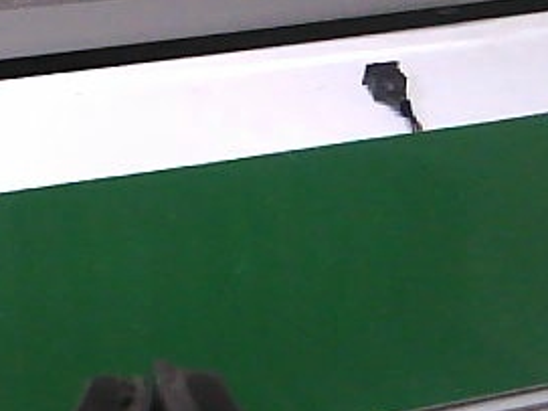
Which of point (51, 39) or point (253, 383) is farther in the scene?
point (51, 39)

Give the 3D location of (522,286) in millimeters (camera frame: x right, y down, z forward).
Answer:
(101, 33, 425)

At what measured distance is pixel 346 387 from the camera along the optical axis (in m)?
0.379

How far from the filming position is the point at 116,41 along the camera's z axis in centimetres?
62.9

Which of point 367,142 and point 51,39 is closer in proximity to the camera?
point 367,142

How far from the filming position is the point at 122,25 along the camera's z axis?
62.1cm

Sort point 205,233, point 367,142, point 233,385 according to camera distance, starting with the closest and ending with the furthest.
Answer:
point 233,385
point 205,233
point 367,142

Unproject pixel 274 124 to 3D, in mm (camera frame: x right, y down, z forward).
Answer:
(0, -49, 603)

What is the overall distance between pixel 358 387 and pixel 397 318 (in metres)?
0.039

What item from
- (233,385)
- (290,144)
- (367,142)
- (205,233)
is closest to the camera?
(233,385)

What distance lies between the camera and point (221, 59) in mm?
647

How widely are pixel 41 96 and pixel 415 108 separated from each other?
0.231 metres

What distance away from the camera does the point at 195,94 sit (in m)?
0.618

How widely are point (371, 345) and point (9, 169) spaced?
255mm

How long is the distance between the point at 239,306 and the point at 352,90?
0.267m

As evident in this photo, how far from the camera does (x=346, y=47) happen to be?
0.668 meters

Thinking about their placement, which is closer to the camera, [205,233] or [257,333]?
[257,333]

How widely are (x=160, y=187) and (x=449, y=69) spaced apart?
10.91 inches

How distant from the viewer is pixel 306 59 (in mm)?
655

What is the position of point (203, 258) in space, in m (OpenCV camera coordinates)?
(-0.030, 0.022, 0.420)

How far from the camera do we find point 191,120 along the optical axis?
59.9cm

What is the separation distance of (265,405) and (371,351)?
50mm

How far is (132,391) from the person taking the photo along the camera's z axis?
110mm
